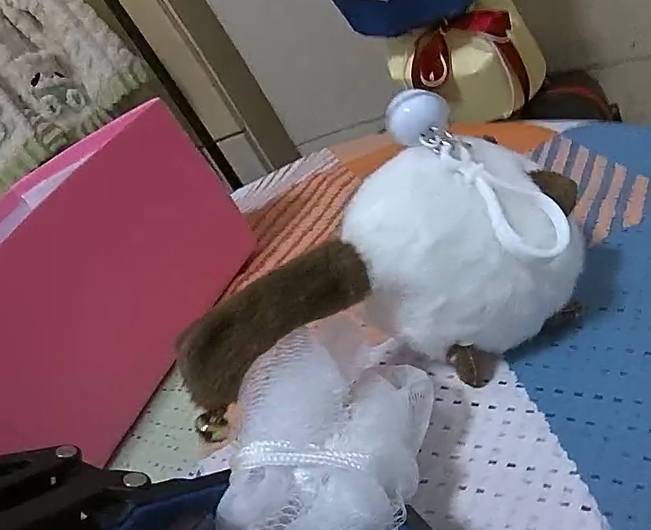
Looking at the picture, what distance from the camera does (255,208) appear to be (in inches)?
16.69

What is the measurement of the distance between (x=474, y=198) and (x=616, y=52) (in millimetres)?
763

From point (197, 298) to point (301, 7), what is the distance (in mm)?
732

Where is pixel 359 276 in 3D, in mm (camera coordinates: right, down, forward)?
(9, 3, 165)

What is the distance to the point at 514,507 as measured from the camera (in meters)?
0.144

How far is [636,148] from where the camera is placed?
0.918 feet

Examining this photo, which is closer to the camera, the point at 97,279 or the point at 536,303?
the point at 536,303

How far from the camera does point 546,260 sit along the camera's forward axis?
0.160 metres

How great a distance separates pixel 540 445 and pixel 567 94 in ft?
2.121

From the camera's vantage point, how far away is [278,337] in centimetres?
16.6

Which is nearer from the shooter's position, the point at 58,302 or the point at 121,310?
the point at 58,302

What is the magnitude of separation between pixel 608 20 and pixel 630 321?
28.77 inches

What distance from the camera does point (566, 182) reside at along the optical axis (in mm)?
174

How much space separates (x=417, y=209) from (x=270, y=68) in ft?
2.942

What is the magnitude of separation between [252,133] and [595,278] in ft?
3.618

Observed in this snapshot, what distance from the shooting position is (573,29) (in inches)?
29.84

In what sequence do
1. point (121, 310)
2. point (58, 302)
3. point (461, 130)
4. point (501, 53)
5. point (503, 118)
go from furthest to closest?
1. point (503, 118)
2. point (501, 53)
3. point (461, 130)
4. point (121, 310)
5. point (58, 302)

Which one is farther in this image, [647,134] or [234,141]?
[234,141]

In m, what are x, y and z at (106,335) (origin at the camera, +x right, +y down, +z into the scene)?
(-0.103, 0.031, 0.265)

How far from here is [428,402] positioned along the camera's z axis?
164 millimetres

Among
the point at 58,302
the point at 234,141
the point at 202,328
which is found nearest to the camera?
the point at 202,328

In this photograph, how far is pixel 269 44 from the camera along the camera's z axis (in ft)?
3.157

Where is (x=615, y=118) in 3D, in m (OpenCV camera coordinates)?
(0.375, -0.208, 0.693)
